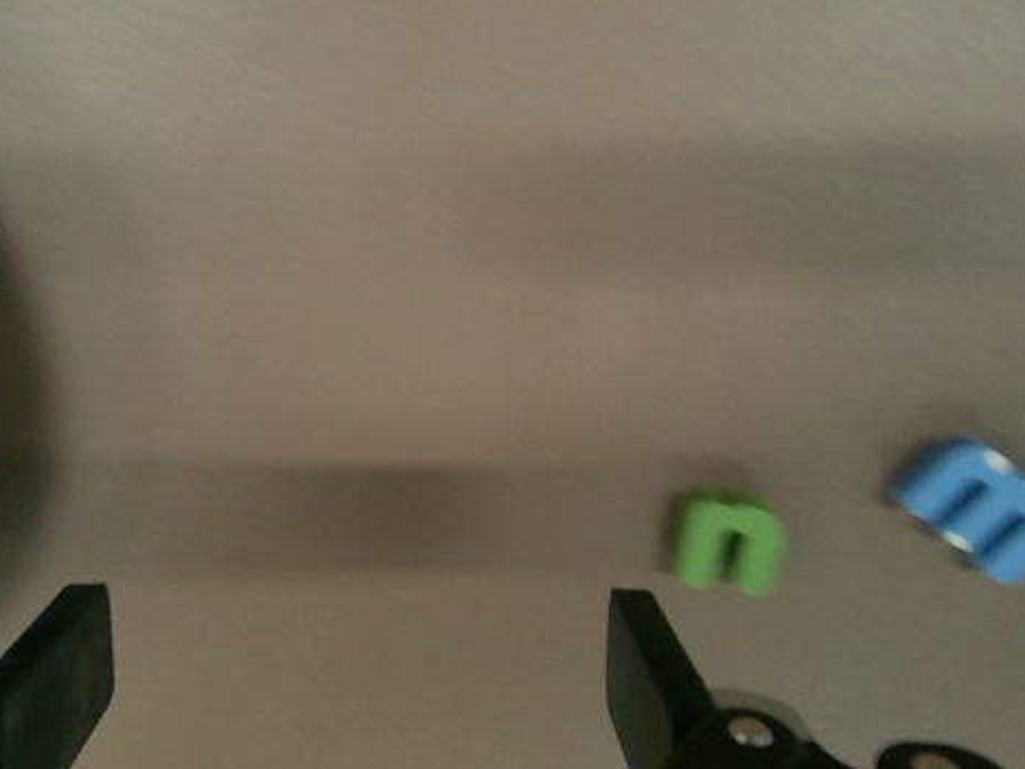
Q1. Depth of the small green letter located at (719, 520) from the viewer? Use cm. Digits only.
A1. 21.0

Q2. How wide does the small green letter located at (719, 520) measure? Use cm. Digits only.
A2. 2.5

